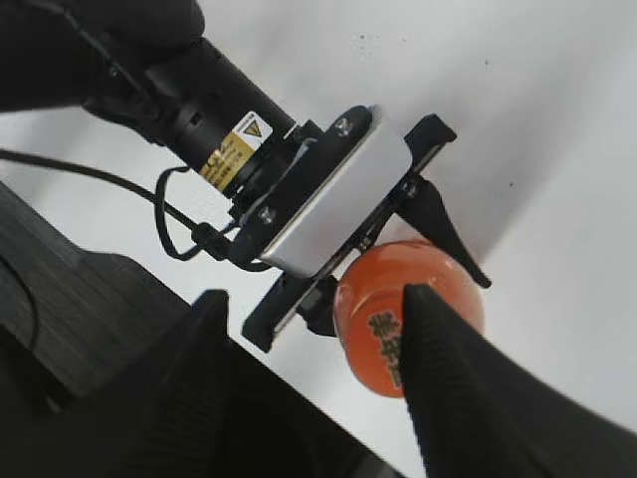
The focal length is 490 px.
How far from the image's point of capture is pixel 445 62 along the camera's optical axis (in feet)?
1.219

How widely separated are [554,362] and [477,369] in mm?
322

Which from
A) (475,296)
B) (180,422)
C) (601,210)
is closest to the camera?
(180,422)

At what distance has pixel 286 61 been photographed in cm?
40.1

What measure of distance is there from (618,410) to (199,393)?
361mm

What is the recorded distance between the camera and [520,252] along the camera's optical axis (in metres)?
0.362

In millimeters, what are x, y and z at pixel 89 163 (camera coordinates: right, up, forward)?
(-210, 52, 446)

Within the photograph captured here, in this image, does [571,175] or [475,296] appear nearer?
[475,296]

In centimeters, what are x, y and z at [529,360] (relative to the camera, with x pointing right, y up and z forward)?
(15.3, -10.3, 36.3)

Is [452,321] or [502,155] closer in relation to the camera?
[452,321]

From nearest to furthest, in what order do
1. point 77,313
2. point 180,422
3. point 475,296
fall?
point 180,422 < point 475,296 < point 77,313

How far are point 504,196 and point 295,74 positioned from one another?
0.191m

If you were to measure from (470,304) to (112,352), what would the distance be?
1286 millimetres

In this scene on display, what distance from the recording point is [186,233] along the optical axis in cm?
42.1

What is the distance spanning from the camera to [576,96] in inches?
13.81

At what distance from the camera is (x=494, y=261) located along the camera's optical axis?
36.7 centimetres

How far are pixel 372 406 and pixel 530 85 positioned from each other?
27.3cm

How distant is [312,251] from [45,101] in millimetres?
133

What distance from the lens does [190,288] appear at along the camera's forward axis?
42.5 cm

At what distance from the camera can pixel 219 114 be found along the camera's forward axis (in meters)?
0.237

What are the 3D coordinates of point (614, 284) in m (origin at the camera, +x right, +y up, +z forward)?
(0.207, -0.044, 0.347)

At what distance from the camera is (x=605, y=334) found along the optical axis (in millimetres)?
349

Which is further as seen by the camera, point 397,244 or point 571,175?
point 571,175
